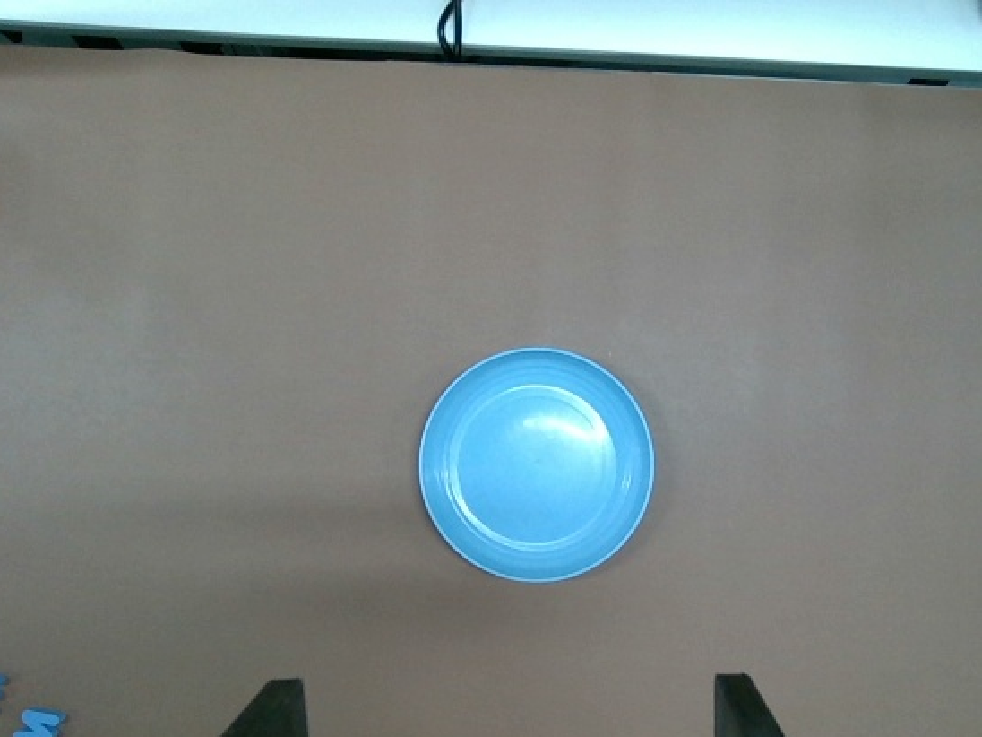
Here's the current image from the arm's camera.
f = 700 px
Straight-line distance, gripper fingertips to the blue plate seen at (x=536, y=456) in m? Just the number.
Answer: 0.440
